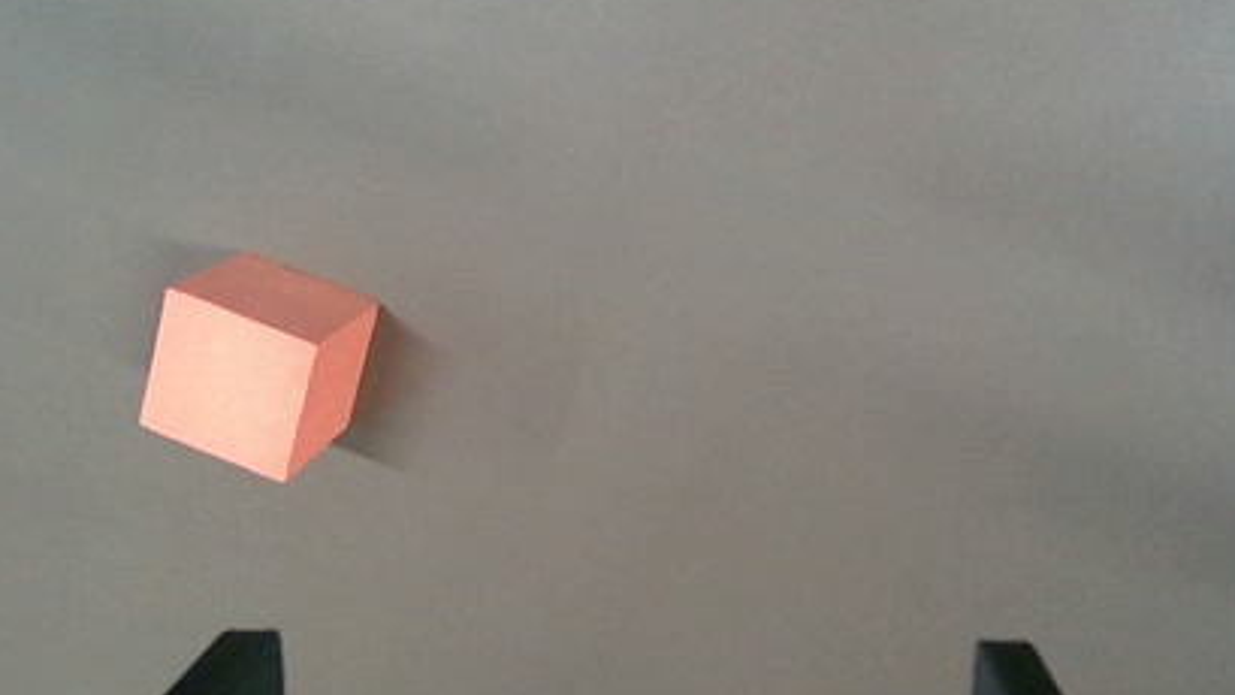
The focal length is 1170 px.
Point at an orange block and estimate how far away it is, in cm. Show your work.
Location: (261, 342)
Endpoints: (220, 456), (289, 269)
Apparent size = sqrt((289 - 220)^2 + (456 - 269)^2) = 199 px
Actual size ≈ 8.0 cm
Distance from the camera = focal length * actual size / apparent size = 1170 * 8.0 / 199 = 47.0 cm
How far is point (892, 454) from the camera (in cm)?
47.8
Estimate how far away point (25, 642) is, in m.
0.553
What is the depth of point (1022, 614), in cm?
48.8
